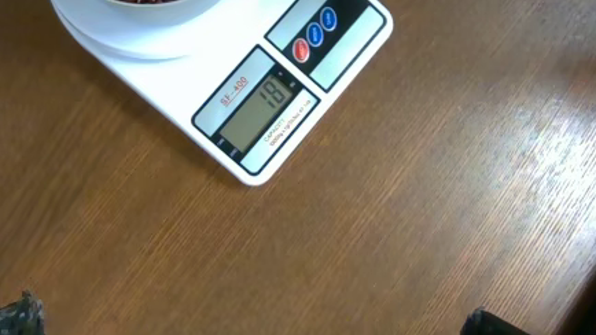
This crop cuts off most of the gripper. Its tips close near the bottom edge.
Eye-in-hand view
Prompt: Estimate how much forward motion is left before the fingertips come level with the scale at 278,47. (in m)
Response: 0.228 meters

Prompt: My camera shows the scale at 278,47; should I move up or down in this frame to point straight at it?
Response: up

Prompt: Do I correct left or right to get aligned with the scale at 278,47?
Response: right

